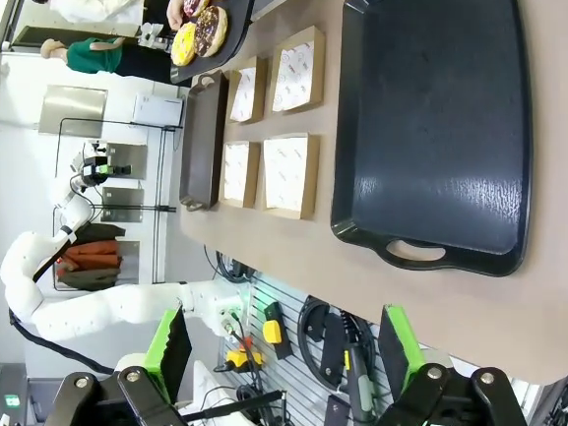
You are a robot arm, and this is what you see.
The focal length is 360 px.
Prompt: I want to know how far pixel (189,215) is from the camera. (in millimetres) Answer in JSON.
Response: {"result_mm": 1132}

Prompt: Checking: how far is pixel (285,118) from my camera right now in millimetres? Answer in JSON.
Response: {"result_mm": 677}

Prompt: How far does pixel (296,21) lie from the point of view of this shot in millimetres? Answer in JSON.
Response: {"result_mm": 657}

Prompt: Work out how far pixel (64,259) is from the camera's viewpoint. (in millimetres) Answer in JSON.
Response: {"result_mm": 3371}

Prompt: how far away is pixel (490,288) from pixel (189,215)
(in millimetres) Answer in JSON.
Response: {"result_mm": 958}

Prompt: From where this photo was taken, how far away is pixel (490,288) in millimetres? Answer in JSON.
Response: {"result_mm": 336}

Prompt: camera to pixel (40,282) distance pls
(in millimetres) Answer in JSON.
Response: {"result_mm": 3329}

